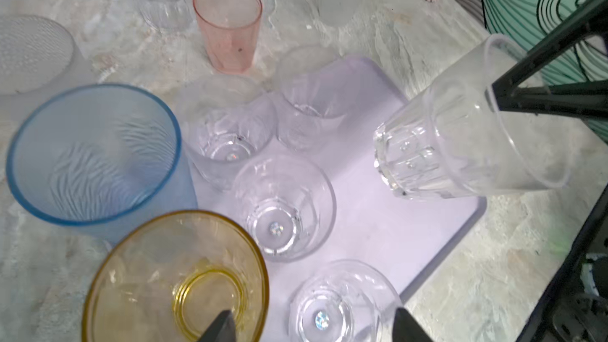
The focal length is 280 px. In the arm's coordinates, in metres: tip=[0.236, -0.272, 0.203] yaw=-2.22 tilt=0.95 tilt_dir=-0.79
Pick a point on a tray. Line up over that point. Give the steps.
Tray: at (399, 234)
Spot straight below the gripper: (270, 318)
Error right in the picture ≈ 0.142 m
Error up in the picture ≈ 0.078 m
Picture right, in the arm's axes = (cos(yaw), sin(yaw)) = (cos(-2.22), sin(-2.22)) = (-0.605, -0.797)
Picture up, in the arm's axes = (-sin(yaw), cos(yaw)) = (0.797, -0.605)
Move = error right × picture right + error up × picture up = 0.142 × (-0.605, -0.797) + 0.078 × (0.797, -0.605) = (-0.024, -0.160) m
New position = tip + move = (0.236, -0.272) + (-0.024, -0.160) = (0.212, -0.432) m
Length of the move = √((-0.024)² + (-0.160)²) = 0.162 m
Lined up to begin with (within 0.02 m)? 0.162 ≥ 0.02, so no
